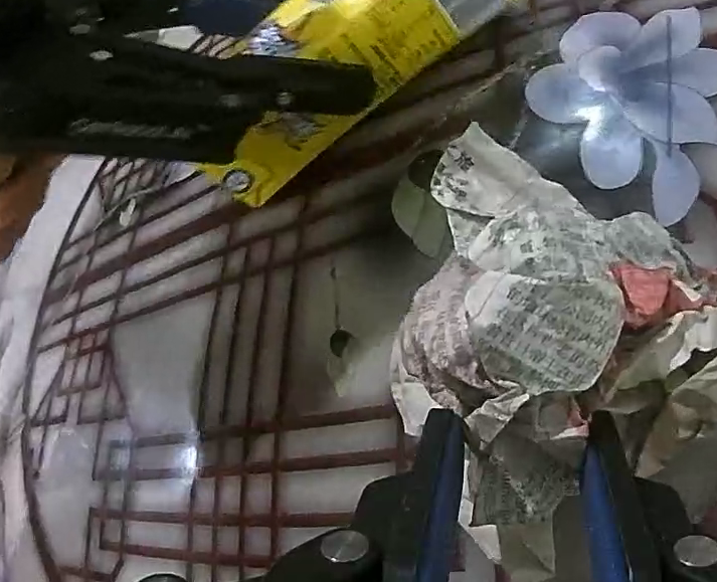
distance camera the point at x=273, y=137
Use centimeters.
20.7 cm
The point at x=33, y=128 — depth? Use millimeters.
139 mm
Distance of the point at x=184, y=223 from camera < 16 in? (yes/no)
Yes
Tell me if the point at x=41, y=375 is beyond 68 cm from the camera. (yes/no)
No
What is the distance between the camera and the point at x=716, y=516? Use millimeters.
115 mm
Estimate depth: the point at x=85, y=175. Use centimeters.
43.0 cm
